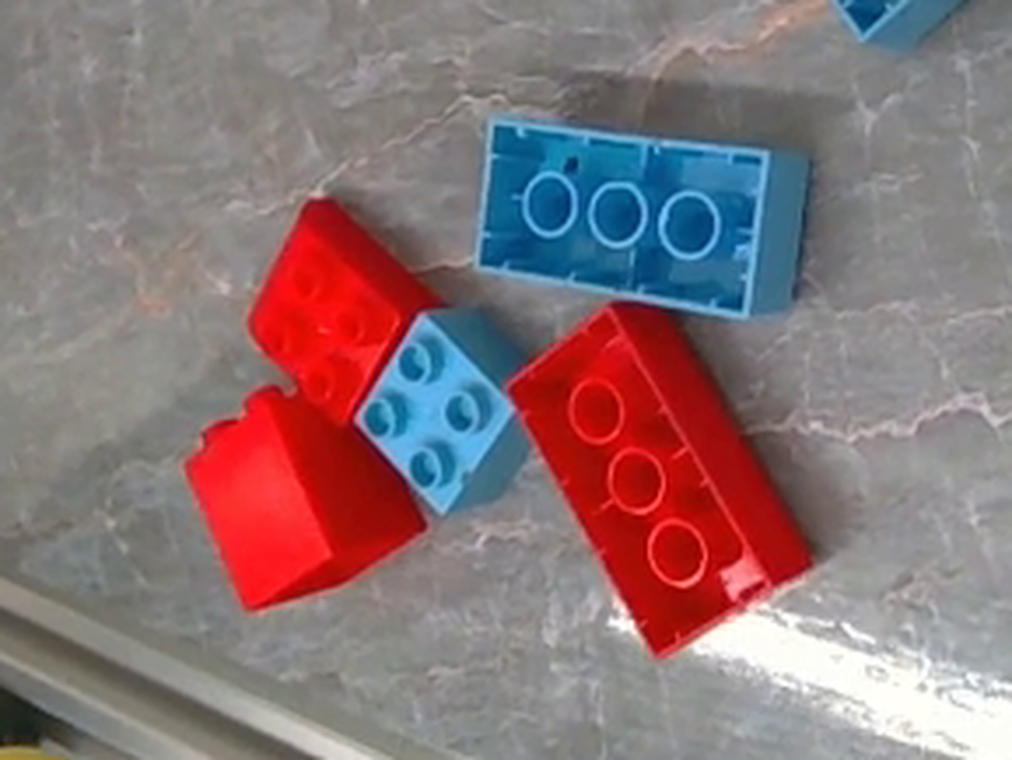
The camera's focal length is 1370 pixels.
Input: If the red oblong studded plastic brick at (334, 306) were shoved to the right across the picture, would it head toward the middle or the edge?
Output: the middle
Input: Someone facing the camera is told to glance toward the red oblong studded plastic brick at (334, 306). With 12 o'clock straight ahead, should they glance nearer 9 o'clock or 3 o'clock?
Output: 3 o'clock
